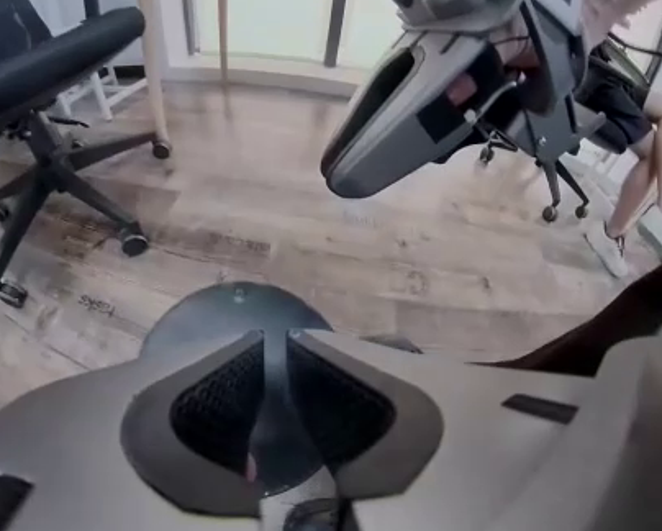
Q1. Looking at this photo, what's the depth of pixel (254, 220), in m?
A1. I'd estimate 0.619 meters.

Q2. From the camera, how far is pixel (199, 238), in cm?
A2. 55.2 centimeters, roughly.

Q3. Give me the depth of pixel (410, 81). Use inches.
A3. Roughly 3.7 inches from the viewpoint.

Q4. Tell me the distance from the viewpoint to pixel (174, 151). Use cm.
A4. It's 69.0 centimeters away.

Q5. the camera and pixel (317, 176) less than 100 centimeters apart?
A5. yes

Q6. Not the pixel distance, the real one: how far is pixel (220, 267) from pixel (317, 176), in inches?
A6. Around 17.0 inches.

